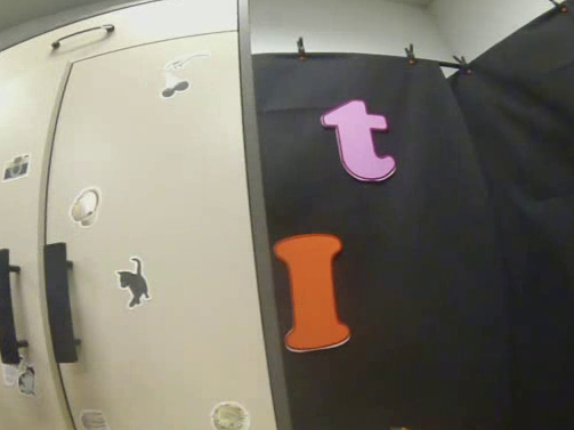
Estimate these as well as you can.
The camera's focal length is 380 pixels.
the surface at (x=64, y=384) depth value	13in.
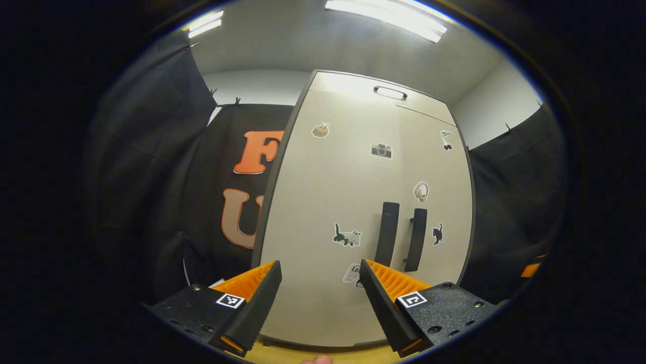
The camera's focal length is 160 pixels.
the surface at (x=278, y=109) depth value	35in.
